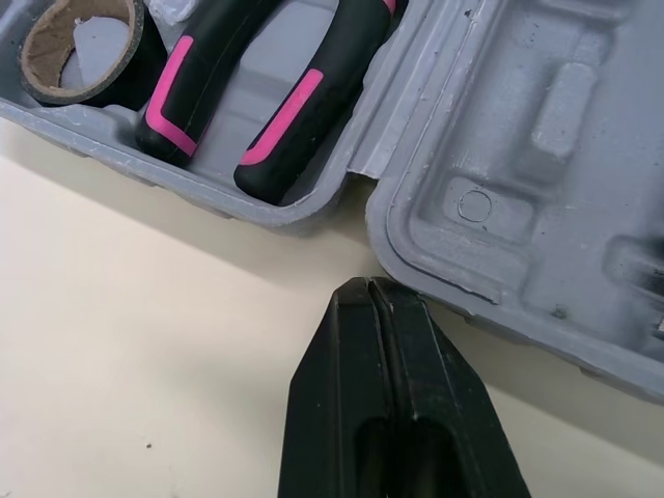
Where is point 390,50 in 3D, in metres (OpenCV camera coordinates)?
(0.013, -0.045, 0.091)

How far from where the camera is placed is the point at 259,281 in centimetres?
10.5

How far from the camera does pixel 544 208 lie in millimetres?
92

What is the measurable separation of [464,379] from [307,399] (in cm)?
2.5

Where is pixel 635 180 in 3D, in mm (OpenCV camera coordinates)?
(67, -16, 90)

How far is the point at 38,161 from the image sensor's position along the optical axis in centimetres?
12.5

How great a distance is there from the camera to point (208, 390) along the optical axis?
0.325 ft

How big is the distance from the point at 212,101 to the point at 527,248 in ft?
0.290

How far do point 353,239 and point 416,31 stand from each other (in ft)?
0.164

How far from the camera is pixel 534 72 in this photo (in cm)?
9.9

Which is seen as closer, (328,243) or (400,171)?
(400,171)

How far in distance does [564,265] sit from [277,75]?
0.283ft

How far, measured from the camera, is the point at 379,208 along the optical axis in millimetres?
82

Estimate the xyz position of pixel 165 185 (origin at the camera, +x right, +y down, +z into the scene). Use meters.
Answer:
(-0.039, -0.015, 0.093)

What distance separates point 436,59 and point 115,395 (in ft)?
0.367

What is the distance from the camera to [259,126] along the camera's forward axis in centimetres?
10.8

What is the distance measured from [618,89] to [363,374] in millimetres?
90

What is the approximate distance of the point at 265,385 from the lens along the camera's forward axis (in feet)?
0.320

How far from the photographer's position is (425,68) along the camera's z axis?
89 mm
